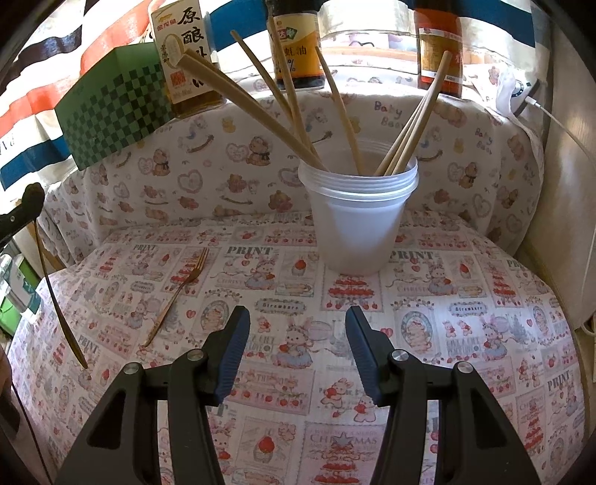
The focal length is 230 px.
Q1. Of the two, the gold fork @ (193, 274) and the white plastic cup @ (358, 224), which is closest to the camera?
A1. the white plastic cup

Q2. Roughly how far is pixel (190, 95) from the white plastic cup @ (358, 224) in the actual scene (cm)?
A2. 23.6 cm

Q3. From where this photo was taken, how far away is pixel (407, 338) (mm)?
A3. 157 mm

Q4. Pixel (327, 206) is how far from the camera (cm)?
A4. 16.1 cm

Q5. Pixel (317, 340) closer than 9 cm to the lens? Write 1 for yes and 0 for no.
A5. 0

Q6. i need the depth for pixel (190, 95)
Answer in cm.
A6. 19.8 cm

